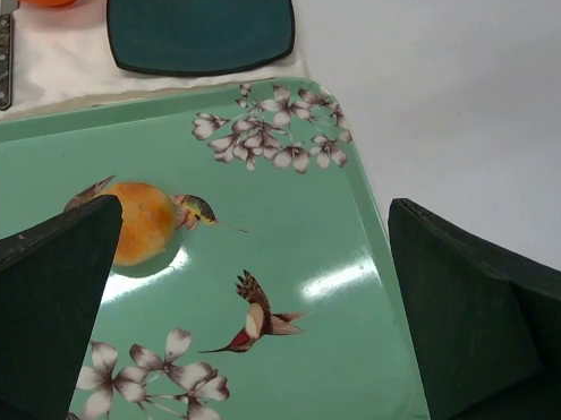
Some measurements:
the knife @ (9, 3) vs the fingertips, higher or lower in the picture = higher
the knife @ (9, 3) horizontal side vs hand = left
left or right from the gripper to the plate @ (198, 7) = left
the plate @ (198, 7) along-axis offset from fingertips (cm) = 32.4
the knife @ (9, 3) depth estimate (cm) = 45.6
